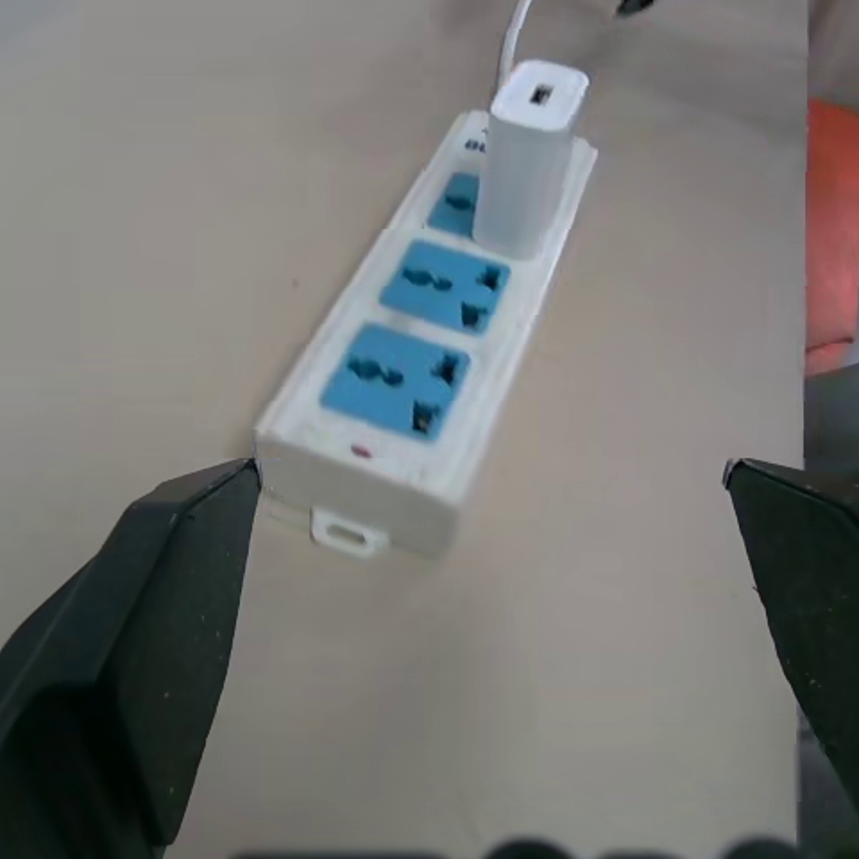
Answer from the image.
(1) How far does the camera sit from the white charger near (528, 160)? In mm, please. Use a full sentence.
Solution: Looking through the camera, the white charger near (528, 160) is about 199 mm away.
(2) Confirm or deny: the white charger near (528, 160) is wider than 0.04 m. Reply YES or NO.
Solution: NO.
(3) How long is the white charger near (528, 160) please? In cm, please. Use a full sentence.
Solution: In the real world, the longest dimension of the white charger near (528, 160) is about 5.7 cm.
